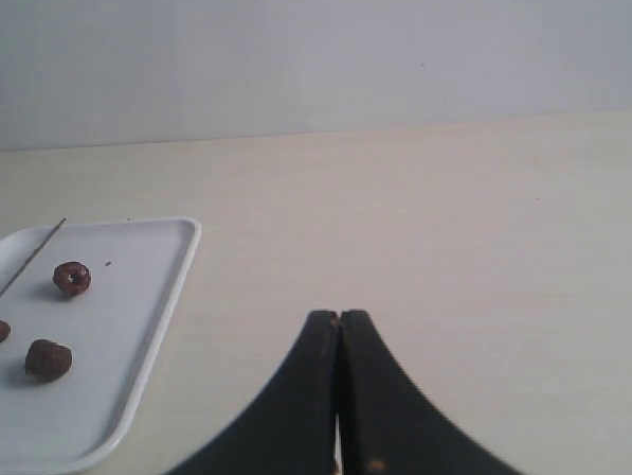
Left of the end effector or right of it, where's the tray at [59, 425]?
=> left
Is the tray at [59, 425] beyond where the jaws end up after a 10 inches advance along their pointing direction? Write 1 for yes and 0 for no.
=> 0
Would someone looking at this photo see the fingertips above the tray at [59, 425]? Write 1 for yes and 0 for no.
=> 1
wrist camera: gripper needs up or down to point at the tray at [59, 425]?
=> down
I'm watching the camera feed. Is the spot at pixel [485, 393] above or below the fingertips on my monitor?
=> below
